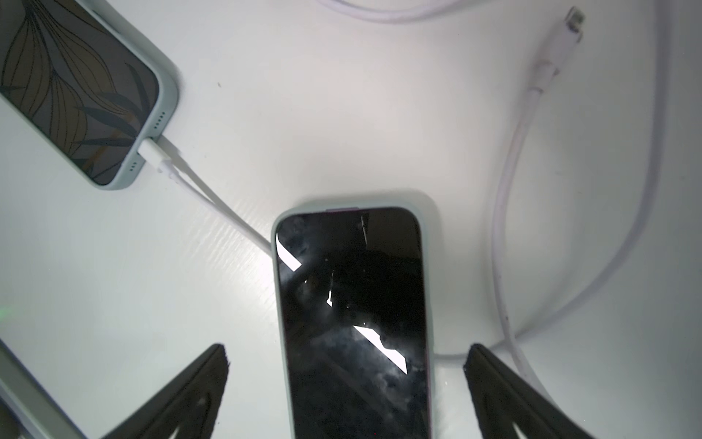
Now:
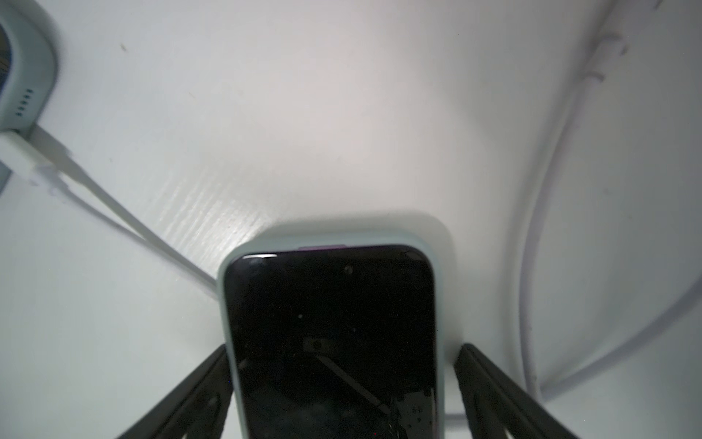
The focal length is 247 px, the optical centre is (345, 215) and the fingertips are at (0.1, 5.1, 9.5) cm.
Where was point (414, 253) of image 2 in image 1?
[405, 212]
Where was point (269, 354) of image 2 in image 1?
[304, 290]
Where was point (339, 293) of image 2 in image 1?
[353, 243]
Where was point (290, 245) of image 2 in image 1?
[320, 208]
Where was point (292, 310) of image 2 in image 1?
[320, 256]
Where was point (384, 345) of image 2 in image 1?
[386, 284]
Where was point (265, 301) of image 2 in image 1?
[302, 249]
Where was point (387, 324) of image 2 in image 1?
[387, 267]
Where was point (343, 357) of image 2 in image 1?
[356, 291]
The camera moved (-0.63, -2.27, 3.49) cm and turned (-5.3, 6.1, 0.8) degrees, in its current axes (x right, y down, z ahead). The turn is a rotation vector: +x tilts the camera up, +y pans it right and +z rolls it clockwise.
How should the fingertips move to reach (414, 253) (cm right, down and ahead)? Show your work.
Same point in image 1: (405, 212)
Lens distortion: small
Corrected for the turn = (405, 212) rotated by (5.3, -6.1, -0.8) degrees = (378, 189)
Disparity in y = 189 - 253 = -64 px
Pixels from centre = 189 - 215 = -26 px
Depth = (focal length * move down - pixels from centre * move ahead) / disparity = (247 * (-2.27) - (-26) * 3.49) / (-64) = (-560.69 - (-90.74)) / (-64) = -469.95 / (-64) = 7.3 cm
Right of the camera = (x - centre x) * depth / focal length = (414 - 345) * 7.3 / 247 = 2.0 cm
Down from the camera = (y - centre y) * depth / focal length = (253 - 215) * 7.3 / 247 = 1.1 cm
From the fingertips = (right, down, depth) - fingertips = (2.0, 1.1, 7.3) - (0.1, 5.1, 9.5) = (1.9, -4.0, -2.2) cm
If I closed now, would that point be between the fingertips? no
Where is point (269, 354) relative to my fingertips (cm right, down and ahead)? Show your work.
Same point in image 1: (304, 290)
Lens distortion: small
Corrected for the turn = (304, 290) rotated by (5.3, -6.1, -0.8) degrees = (279, 268)
Disparity in y = 268 - 354 = -86 px
Pixels from centre = 268 - 215 = 53 px
Depth = (focal length * move down - pixels from centre * move ahead) / disparity = (247 * (-2.27) - 53 * 3.49) / (-86) = (-560.69 - 184.97) / (-86) = -745.66 / (-86) = 8.7 cm
Right of the camera: about -2.7 cm
Down from the camera: about 4.5 cm
From the fingertips = (right, down, depth) - fingertips = (-2.7, 4.5, 8.7) - (0.1, 5.1, 9.5) = (-2.8, -0.6, -0.8) cm
If I closed now, would that point be between the fingertips? maybe
